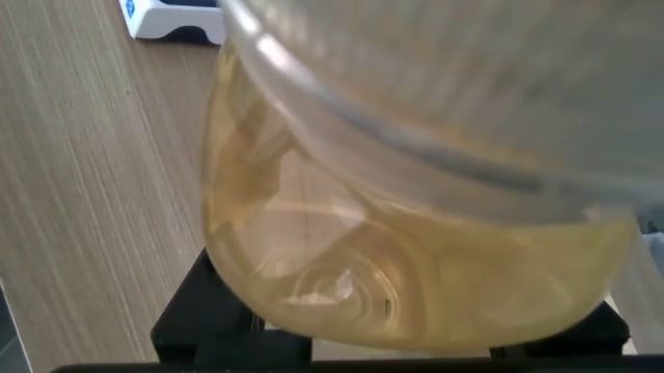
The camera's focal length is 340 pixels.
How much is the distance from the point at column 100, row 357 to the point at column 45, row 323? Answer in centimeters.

Approximately 4.4 cm

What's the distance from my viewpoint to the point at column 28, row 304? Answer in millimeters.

Approximately 233 mm

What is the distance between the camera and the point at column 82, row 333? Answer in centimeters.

Approximately 24.8 cm

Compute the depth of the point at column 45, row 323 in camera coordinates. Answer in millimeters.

Approximately 237 mm

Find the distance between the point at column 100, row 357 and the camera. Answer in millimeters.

Approximately 243 mm

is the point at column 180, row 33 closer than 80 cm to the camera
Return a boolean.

True

